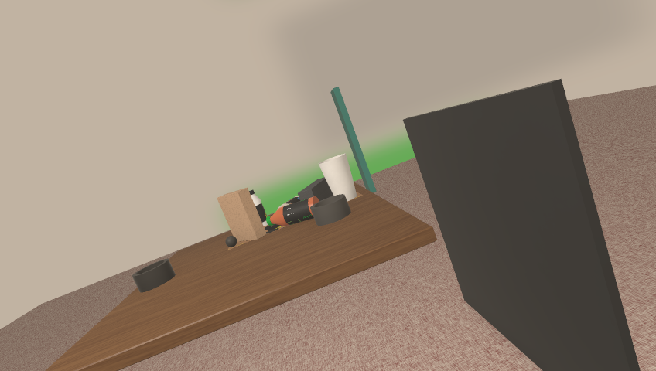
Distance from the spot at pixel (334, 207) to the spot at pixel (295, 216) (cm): 17
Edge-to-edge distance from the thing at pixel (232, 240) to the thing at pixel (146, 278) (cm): 16
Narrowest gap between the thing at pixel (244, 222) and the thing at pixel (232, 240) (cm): 2
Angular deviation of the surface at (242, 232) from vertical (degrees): 0
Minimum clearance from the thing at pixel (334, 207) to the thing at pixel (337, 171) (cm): 9
